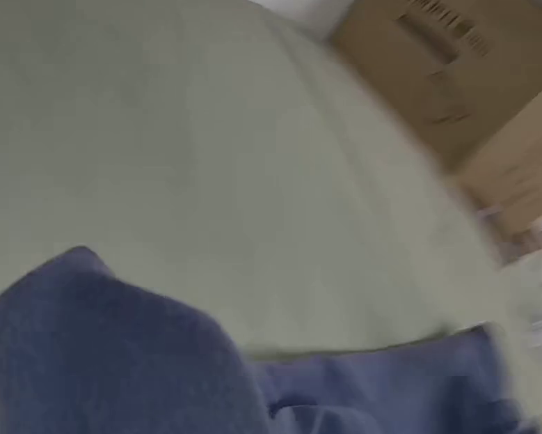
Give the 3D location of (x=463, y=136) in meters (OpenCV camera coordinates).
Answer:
(0.419, -0.190, 0.817)

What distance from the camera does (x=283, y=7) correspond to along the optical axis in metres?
1.07

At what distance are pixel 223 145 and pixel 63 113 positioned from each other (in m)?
0.13

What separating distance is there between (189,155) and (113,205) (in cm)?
8.8

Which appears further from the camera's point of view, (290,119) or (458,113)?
(458,113)

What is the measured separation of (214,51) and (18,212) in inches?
14.90

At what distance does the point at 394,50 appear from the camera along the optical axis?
3.236 feet

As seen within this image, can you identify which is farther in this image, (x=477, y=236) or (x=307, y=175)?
(x=477, y=236)

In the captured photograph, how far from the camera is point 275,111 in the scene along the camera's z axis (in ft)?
1.44

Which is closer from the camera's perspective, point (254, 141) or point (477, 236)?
point (254, 141)

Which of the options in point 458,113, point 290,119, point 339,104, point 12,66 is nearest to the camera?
point 12,66

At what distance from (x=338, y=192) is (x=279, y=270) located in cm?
15.9

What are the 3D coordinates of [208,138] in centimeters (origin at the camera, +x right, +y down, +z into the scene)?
(-4.6, -6.2, 31.3)

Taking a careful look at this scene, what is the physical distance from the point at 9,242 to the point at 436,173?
794 millimetres

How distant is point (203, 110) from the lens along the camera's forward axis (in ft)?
1.13

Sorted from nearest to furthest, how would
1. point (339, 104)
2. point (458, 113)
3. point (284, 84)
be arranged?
1. point (284, 84)
2. point (339, 104)
3. point (458, 113)

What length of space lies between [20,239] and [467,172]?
0.88 metres

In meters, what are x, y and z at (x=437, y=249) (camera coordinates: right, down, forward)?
(0.209, 0.028, 0.481)

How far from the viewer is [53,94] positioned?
0.24m

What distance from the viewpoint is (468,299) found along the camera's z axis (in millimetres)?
452

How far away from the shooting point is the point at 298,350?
0.22 m

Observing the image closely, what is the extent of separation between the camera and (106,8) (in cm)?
41.7

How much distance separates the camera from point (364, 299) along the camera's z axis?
0.961 ft
